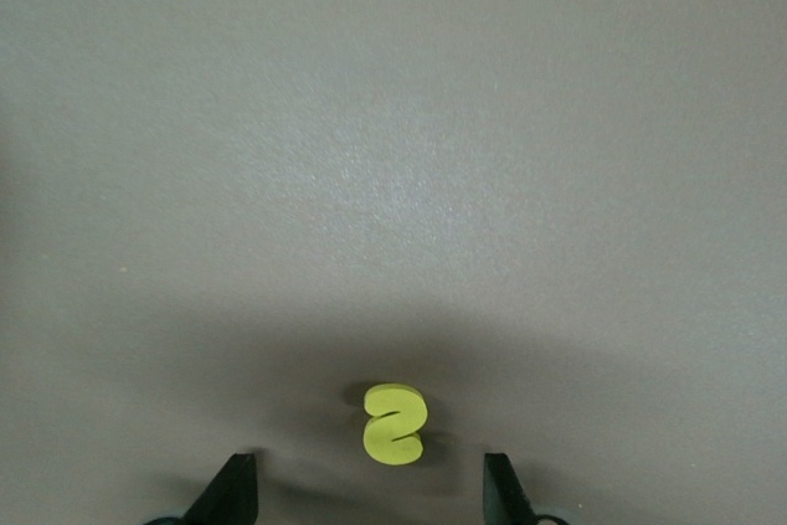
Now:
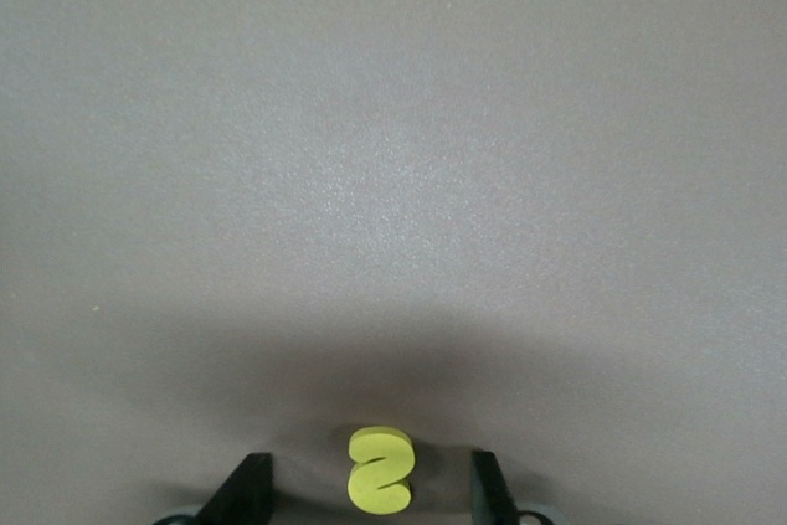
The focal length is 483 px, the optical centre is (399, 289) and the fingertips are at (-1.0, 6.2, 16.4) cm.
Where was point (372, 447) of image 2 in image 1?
[387, 401]
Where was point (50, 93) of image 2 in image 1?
[79, 62]
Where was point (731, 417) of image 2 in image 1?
[728, 407]
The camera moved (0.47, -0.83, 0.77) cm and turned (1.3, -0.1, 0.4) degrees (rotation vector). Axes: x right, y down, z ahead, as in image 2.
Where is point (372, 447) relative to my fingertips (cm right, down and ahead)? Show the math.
Same point in image 1: (387, 401)
Lens distortion: small
Without the rotation = (387, 401) rotated by (-1.3, 0.1, -0.4) degrees = (389, 413)
Parallax in y = 413 − 447 = -34 px
Pixels from centre = 413 − 289 = 124 px
Depth = (focal length × move down − pixels from centre × move ahead) ÷ parallax = (483 × (-0.83) − 124 × 0.77) ÷ (-34) = (-400.89 − 95.48) ÷ (-34) = -496.37 ÷ (-34) = 14.6 cm
Right of the camera = (x − centre x) × depth ÷ focal length = (372 − 399) × 14.6 ÷ 483 = -0.8 cm
Down from the camera = (y − centre y) × depth ÷ focal length = (447 − 289) × 14.6 ÷ 483 = 4.8 cm
From the fingertips = (right, down, depth) − fingertips = (-0.8, 4.8, 14.6) − (-1.0, 6.2, 16.4) = (0.2, -1.4, -1.8) cm
Would closing now pinch that exact spot? maybe
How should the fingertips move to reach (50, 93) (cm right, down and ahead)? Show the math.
Same point in image 1: (79, 62)
Lens distortion: small
Without the rotation = (79, 62) rotated by (-1.3, 0.1, -0.4) degrees = (82, 78)
Parallax in x = 82 − 50 = 32 px
Pixels from centre = 82 − 399 = -317 px
Depth = (focal length × move right − pixels from centre × move ahead) ÷ parallax = (483 × 0.47 − (-317) × 0.77) ÷ 32 = (227.01 − (-244.09)) ÷ 32 = 471.1 ÷ 32 = 14.7 cm
Right of the camera ≈ -10.8 cm
Down from the camera ≈ -6.0 cm
From the fingertips = (right, down, depth) − fingertips = (-10.8, -6.0, 14.7) − (-1.0, 6.2, 16.4) = (-9.8, -12.2, -1.7) cm
Would closing now pinch that exact spot? no
